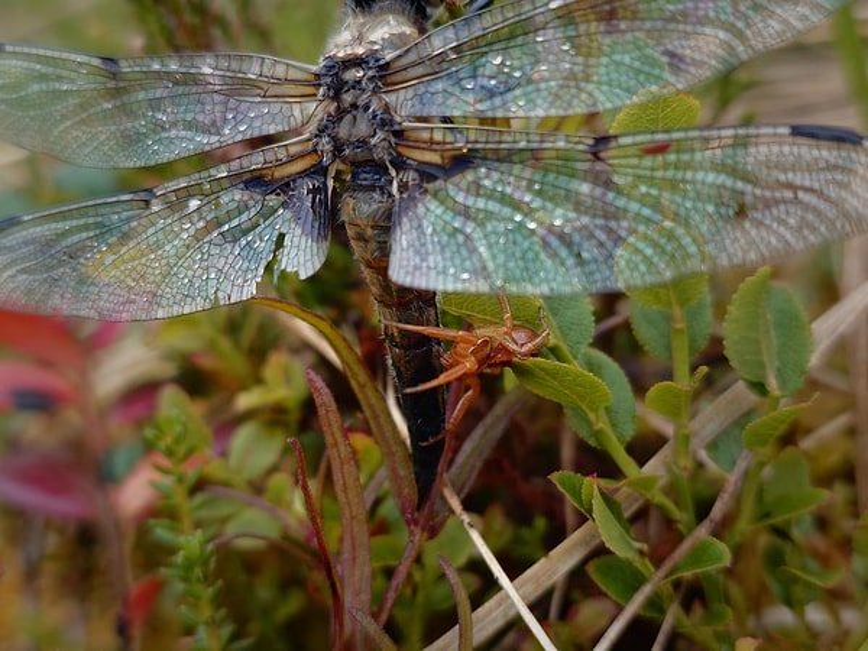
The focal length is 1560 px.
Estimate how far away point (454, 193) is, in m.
0.124
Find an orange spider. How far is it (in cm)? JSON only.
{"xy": [479, 355], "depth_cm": 12.9}
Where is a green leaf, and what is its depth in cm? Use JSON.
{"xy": [767, 336], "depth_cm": 13.0}
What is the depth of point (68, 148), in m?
0.148
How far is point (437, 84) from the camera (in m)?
0.132
